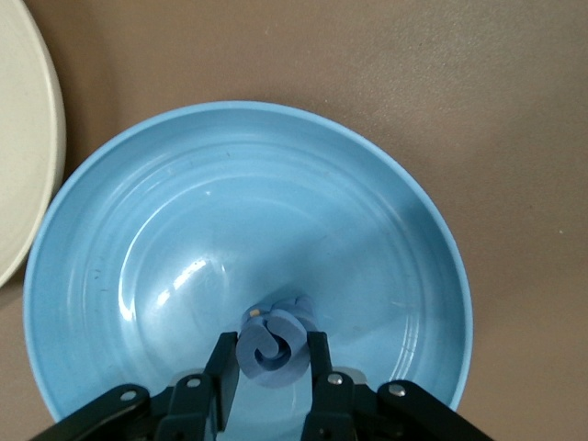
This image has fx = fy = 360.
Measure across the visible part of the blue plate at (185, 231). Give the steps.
Physical span ≈ 18.5 cm
Opposite edges: (28, 264), (458, 252)
Span in pixels = √((458 - 28)² + (264 - 252)²) = 430 px
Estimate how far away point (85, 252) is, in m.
0.171
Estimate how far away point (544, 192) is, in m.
0.165
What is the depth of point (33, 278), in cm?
15.8
